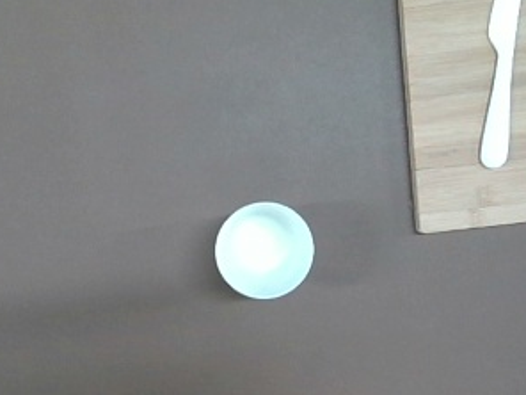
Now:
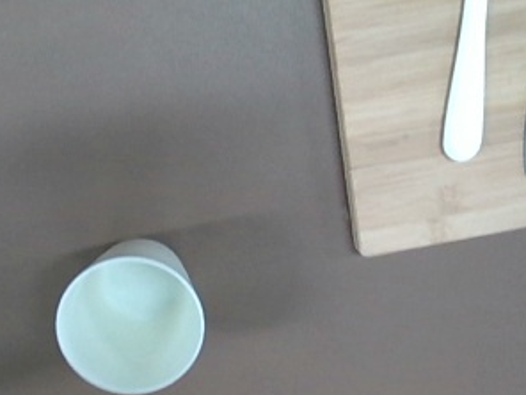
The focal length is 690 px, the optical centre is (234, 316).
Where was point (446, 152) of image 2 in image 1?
[483, 162]
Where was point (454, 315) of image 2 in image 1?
[486, 285]
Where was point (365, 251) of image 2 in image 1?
[423, 229]
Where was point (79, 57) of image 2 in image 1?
[240, 86]
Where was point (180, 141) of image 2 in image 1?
[301, 145]
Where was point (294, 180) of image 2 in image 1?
[376, 177]
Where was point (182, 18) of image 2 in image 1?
[310, 66]
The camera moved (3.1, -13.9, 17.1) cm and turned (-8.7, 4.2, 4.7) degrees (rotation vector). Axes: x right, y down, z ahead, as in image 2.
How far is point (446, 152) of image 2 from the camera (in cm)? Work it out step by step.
Same point in image 1: (483, 162)
Lens distortion: small
With the camera's turn undone = (483, 162) rotated by (8.7, -4.2, -4.7) degrees = (420, 34)
Shift in y = 34 − 152 = -118 px
Pixels from centre = 34 − 316 = -282 px
Depth = (focal length × move down − pixels from centre × move ahead) ÷ shift = (690 × (-13.9) − (-282) × 17.1) ÷ (-118) = (-9591 − (-4822.2)) ÷ (-118) = -4768.8 ÷ (-118) = 40.4 cm
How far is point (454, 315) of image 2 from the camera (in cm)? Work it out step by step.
Same point in image 1: (486, 285)
Lens distortion: small
With the camera's turn undone = (486, 285) rotated by (8.7, -4.2, -4.7) degrees = (427, 162)
Shift in y = 162 − 315 = -153 px
Pixels from centre = 162 − 316 = -154 px
Depth = (focal length × move down − pixels from centre × move ahead) ÷ shift = (690 × (-13.9) − (-154) × 17.1) ÷ (-153) = (-9591 − (-2633.4)) ÷ (-153) = -6957.6 ÷ (-153) = 45.5 cm
